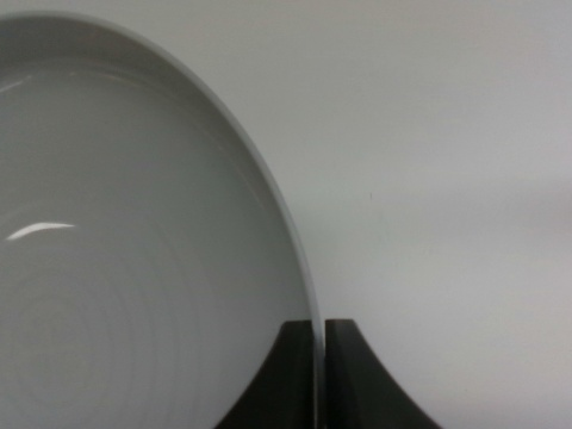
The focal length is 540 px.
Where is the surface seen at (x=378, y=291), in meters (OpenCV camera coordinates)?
(0.041, 0.034, 0.240)

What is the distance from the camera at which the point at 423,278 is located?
23.8 centimetres

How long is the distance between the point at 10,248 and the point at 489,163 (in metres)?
0.194

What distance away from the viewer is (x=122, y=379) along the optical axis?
0.443 feet

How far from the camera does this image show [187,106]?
0.783 feet

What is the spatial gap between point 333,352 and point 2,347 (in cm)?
9.1

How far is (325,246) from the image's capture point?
0.811ft

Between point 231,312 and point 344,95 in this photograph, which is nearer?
point 231,312

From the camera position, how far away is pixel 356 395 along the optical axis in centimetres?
8.3

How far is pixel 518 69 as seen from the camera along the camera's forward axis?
24.7 centimetres

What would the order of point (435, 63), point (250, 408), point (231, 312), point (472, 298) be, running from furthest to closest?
1. point (435, 63)
2. point (472, 298)
3. point (231, 312)
4. point (250, 408)

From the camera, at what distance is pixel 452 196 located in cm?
24.2

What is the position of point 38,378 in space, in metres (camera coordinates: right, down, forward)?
(-0.063, 0.042, 0.138)

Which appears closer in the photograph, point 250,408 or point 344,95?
point 250,408

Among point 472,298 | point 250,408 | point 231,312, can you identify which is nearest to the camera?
point 250,408

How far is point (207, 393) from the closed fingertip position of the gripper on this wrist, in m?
0.034

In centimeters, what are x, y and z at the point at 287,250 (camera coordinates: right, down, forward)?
(0.1, 1.3, 19.2)

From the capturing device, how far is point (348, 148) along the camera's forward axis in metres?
0.253

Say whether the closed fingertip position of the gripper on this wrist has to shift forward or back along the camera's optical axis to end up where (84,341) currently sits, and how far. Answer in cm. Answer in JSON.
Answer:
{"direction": "forward", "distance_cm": 1.9}

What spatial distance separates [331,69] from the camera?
10.26 inches

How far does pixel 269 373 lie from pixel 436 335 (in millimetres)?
159

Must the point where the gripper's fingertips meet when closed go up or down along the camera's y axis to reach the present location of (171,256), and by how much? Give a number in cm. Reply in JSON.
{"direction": "up", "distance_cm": 2.2}

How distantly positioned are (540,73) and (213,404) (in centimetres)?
20.8

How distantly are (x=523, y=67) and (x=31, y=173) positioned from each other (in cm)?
21.3

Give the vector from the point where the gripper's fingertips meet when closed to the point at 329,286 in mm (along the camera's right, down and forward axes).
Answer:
(10, 0, 125)

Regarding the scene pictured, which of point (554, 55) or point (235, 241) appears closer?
point (235, 241)

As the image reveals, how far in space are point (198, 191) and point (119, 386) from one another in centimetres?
5.2
